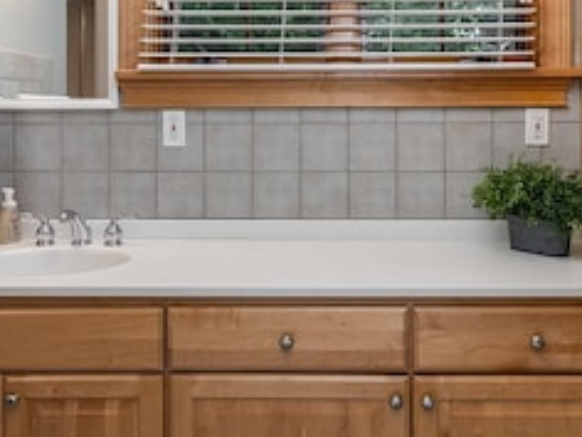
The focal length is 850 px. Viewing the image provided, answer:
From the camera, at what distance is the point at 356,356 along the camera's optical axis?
2100 mm

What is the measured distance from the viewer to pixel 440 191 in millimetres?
2646

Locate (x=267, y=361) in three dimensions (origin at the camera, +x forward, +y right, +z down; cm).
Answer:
(211, -5, 34)

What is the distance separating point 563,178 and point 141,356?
1251 millimetres

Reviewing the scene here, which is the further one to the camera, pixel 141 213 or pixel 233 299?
pixel 141 213

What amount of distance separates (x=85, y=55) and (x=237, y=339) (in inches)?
43.9

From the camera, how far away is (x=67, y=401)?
2149 millimetres

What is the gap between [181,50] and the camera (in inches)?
104

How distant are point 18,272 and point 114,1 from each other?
874 mm

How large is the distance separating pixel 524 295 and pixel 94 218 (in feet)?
4.52

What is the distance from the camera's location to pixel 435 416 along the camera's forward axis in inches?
82.6

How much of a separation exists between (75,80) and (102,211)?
425 millimetres

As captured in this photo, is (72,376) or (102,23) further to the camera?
(102,23)

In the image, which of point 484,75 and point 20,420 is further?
point 484,75

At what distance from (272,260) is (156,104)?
0.67 meters

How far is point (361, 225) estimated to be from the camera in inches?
105

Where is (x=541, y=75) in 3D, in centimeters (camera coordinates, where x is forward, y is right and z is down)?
(252, 76, -44)

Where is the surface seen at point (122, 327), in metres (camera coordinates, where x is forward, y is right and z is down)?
(2.12, -0.41, 0.25)

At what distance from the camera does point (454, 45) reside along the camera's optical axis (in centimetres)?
256

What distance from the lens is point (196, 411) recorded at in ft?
7.01

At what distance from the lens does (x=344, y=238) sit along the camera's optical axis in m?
2.67
